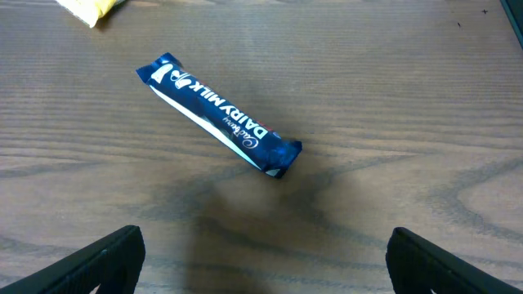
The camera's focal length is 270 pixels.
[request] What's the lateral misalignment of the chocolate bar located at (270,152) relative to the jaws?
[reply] Right by 0.5 centimetres.
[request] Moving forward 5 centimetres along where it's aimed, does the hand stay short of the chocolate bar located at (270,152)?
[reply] Yep.
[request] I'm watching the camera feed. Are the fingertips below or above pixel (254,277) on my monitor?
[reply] Above.
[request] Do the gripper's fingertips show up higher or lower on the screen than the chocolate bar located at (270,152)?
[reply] Lower.
